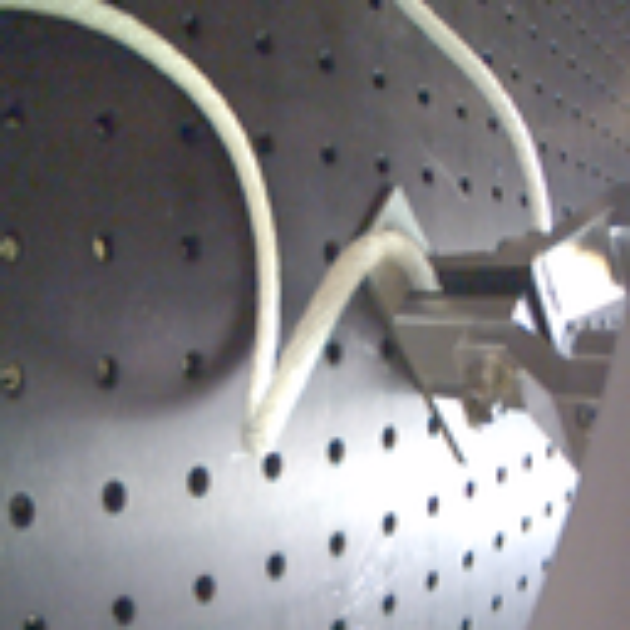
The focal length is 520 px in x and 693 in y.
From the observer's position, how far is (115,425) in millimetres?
127

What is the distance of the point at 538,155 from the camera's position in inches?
9.96

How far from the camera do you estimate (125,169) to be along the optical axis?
0.130 meters

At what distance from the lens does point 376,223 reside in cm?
17.7

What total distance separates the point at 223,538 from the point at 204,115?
0.091 metres

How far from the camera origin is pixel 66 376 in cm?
12.0

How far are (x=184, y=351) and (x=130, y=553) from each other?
0.143 ft

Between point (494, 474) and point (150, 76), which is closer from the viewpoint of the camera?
point (150, 76)

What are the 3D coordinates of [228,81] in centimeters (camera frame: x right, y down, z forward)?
(-2.5, -5.3, 14.8)

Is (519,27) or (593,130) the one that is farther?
(593,130)

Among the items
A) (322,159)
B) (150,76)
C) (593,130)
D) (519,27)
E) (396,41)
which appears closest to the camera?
(150,76)

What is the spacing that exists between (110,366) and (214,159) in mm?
52

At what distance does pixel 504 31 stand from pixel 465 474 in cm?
16.3

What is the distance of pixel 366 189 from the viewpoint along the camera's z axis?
7.05 inches

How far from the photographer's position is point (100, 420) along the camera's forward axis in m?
0.125

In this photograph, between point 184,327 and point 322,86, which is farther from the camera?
point 322,86

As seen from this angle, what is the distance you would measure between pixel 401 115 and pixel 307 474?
4.11 inches

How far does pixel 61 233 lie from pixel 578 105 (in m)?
0.293

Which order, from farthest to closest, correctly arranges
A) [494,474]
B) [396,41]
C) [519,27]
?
[519,27] → [494,474] → [396,41]

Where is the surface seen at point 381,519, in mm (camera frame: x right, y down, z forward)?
(25, 54, 181)

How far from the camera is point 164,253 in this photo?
0.136 meters

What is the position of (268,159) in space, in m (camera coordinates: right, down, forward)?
(-0.013, -0.036, 0.156)

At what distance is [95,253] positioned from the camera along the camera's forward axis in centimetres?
12.6
